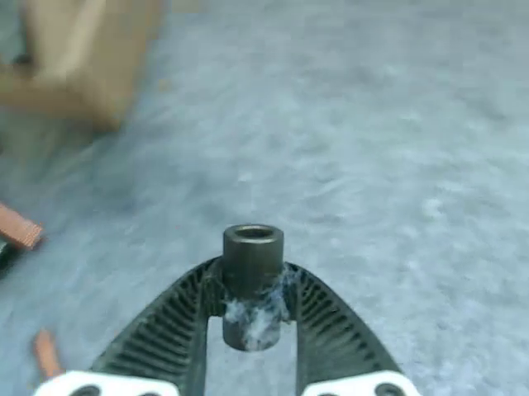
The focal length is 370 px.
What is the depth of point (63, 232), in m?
0.187
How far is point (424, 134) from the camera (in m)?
0.195
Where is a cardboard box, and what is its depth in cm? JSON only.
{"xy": [87, 44], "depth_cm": 14.9}
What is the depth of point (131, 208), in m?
0.189
